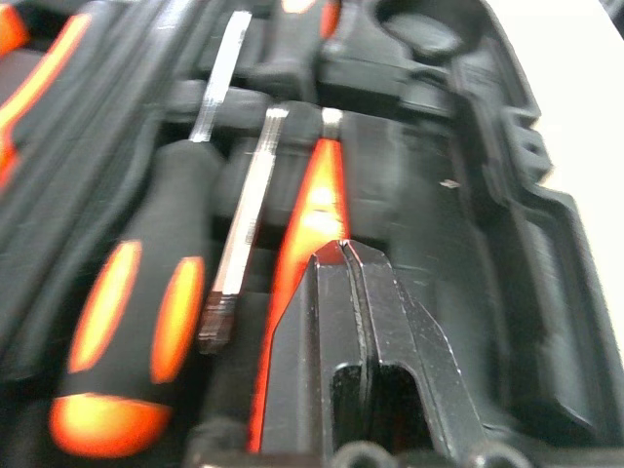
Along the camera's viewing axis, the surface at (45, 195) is 10 cm out.
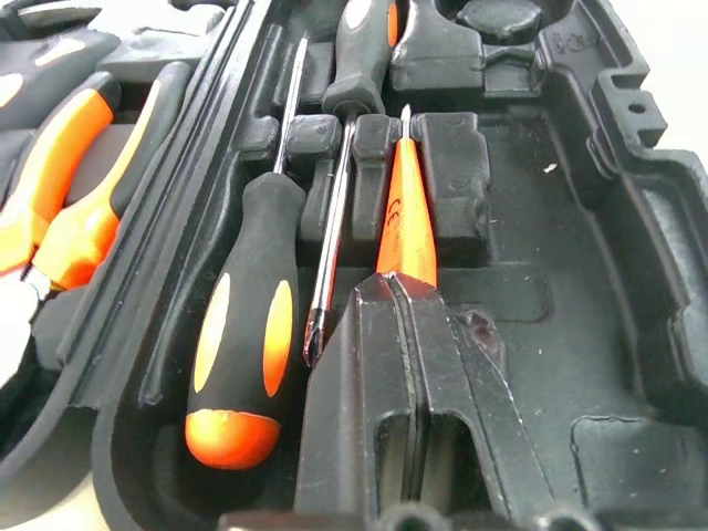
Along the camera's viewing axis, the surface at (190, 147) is 15 cm out.
